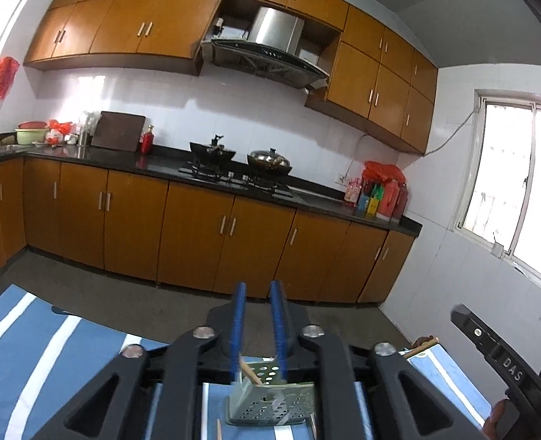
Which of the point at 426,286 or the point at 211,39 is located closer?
the point at 211,39

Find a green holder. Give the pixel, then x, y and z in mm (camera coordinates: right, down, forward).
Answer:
[269, 397], at (2, 203, 213)

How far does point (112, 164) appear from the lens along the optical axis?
1045 millimetres

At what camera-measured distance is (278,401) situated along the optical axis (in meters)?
0.223

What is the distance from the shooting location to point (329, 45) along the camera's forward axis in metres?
1.430

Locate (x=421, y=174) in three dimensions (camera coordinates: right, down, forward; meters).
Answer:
(1.366, -0.419, 1.762)

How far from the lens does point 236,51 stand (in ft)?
3.788

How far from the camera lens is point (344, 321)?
1604mm

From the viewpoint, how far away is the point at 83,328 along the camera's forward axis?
11.13 inches

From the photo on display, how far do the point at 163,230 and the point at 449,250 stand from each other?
1.984m

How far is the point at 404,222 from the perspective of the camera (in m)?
1.851

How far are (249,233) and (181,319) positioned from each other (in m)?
0.650

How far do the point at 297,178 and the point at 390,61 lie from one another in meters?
1.319

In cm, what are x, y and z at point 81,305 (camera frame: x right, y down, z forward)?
(-105.0, 47.2, 92.4)

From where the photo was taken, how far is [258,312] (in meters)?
1.459

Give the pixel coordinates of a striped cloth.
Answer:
[32, 361]

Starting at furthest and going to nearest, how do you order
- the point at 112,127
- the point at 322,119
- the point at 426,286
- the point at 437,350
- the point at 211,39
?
the point at 322,119 → the point at 426,286 → the point at 112,127 → the point at 211,39 → the point at 437,350

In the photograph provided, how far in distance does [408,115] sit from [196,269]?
79.29 inches

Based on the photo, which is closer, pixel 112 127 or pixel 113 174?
pixel 113 174
